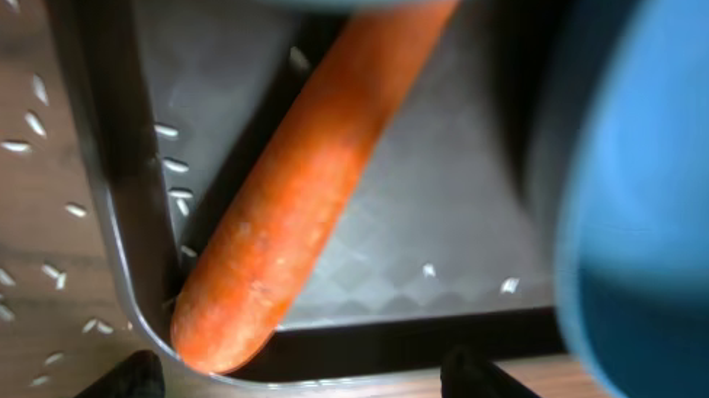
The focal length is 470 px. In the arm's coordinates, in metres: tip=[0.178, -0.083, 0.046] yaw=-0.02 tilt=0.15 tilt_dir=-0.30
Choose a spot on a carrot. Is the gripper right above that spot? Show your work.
Carrot: pixel (253, 269)
Going straight down, the gripper lands at: (283, 277)
Gap right in the picture ≈ -0.007 m
Gap up in the picture ≈ 0.003 m
Picture right, in the arm's axes = (cos(yaw), sin(yaw)) = (cos(-0.02), sin(-0.02)) = (1.000, -0.020)
Picture up, in the arm's axes = (-sin(yaw), cos(yaw)) = (0.020, 1.000)
Move = gap right × picture right + gap up × picture up = -0.007 × (1.000, -0.020) + 0.003 × (0.020, 1.000) = (-0.007, 0.003) m
Goal = tip + move = (0.178, -0.083) + (-0.007, 0.003) = (0.171, -0.080) m
Distance to move = √((-0.007)² + 0.003²) = 0.008 m
Lined up (within 0.02 m)? 0.008 < 0.02, so yes
